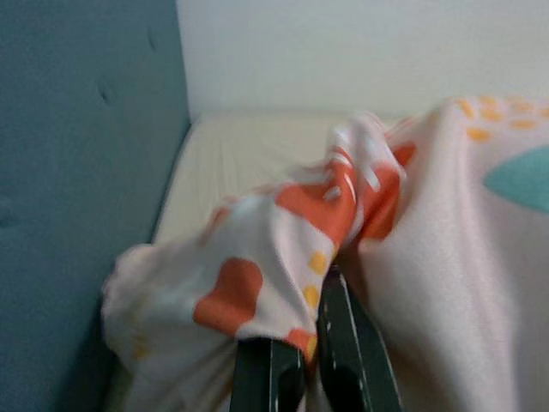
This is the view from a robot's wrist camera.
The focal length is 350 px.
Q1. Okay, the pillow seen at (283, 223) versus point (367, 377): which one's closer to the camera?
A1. Point (367, 377).

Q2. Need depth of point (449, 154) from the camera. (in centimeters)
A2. Roughly 9.9 cm.

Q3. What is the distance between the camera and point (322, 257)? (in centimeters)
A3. Roughly 8.1 cm.

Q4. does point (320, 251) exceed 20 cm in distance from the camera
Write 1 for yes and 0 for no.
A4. 0

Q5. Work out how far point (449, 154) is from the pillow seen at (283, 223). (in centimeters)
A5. Roughly 5.2 cm.

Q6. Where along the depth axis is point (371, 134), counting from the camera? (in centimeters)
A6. Roughly 10.7 cm.

